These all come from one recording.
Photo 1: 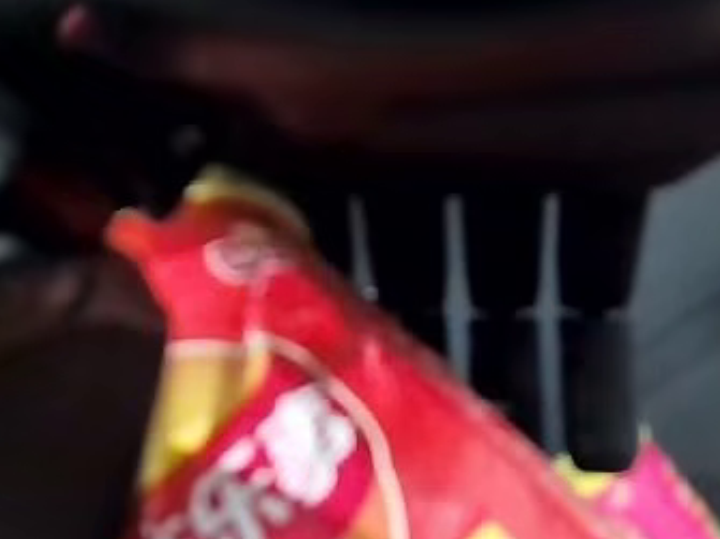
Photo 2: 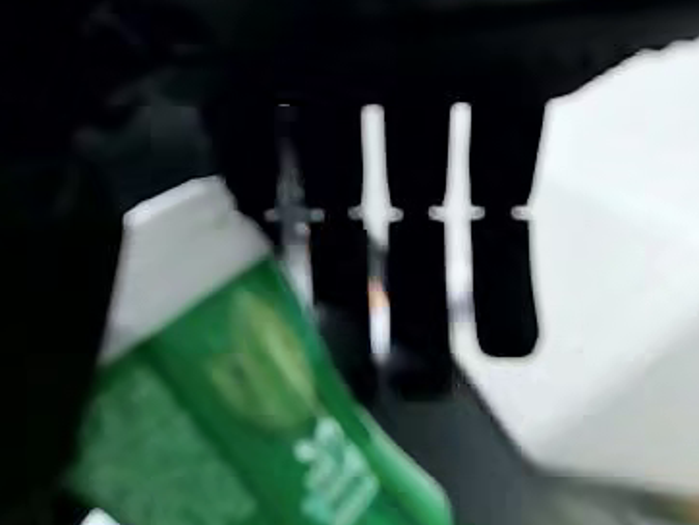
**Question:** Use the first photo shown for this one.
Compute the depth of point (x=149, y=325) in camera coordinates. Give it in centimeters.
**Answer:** 7.0 centimetres

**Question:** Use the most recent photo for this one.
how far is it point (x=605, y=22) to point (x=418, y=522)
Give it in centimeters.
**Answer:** 6.2 centimetres

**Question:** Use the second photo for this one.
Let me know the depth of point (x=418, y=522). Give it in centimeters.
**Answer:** 7.4 centimetres

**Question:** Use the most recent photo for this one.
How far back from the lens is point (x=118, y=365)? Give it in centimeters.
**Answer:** 6.6 centimetres

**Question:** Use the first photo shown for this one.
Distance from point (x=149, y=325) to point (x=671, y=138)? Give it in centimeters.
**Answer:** 6.1 centimetres

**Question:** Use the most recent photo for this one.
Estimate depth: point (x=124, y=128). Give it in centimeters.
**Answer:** 7.6 centimetres

